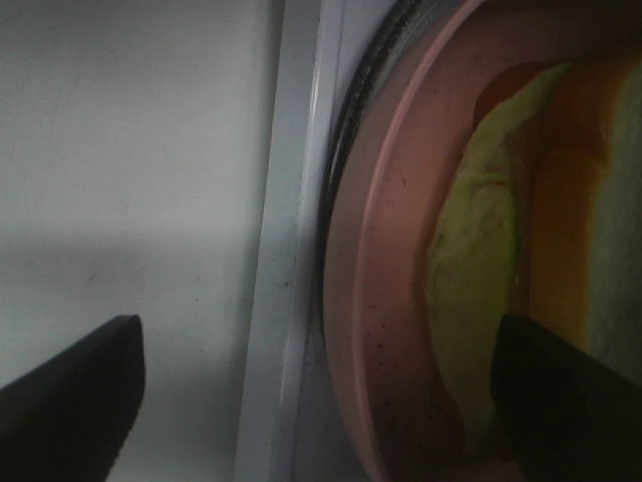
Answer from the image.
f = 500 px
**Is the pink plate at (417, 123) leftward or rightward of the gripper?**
From what I can see, right.

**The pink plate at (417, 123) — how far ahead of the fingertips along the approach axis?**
3in.

